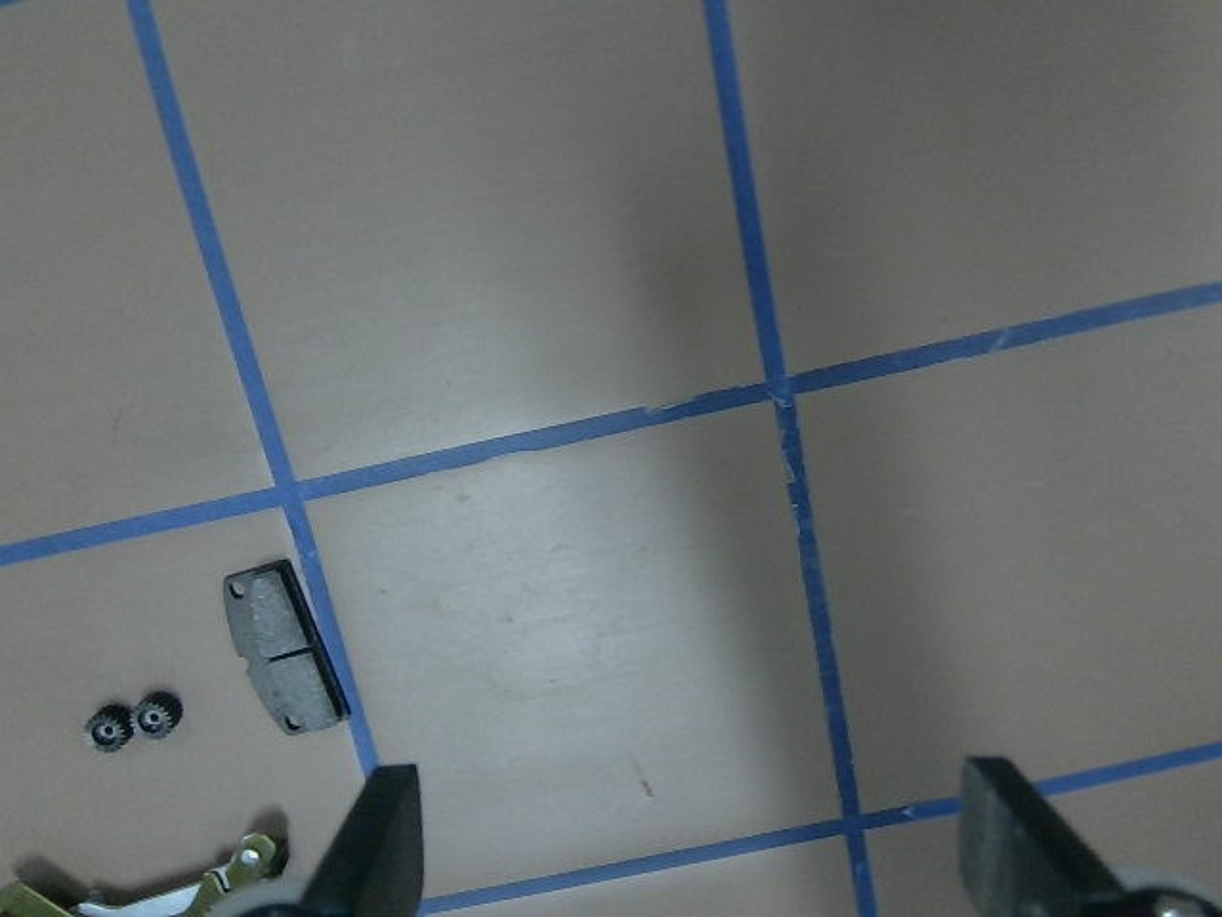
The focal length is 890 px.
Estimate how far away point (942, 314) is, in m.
0.408
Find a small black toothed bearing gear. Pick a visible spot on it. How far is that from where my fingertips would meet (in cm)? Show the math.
Where the fingertips would meet: at (684, 779), depth ~ 16.0 cm
Small black toothed bearing gear: at (159, 711), depth ~ 44.4 cm
Forward = object depth - fingertip depth = 44.4 - 16.0 = 28.4 cm
Right of the fingertips ~ -24.2 cm
Down from the fingertips ~ 6.8 cm
Total distance = sqrt(forward**2 + right**2 + down**2) = sqrt(28.4**2 + (-24.2)**2 + 6.8**2) = 37.9 cm
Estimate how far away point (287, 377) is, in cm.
41.5
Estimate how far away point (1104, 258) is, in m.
0.403
